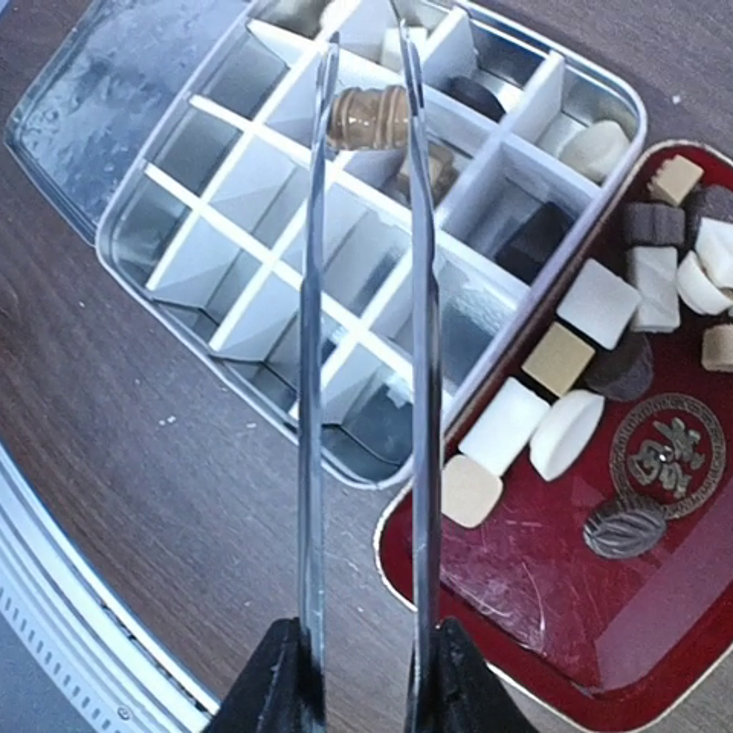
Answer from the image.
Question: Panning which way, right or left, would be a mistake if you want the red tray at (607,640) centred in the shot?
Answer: Left

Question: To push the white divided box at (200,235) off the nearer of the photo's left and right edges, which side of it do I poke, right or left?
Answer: Right

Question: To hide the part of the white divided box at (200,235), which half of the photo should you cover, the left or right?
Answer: Left

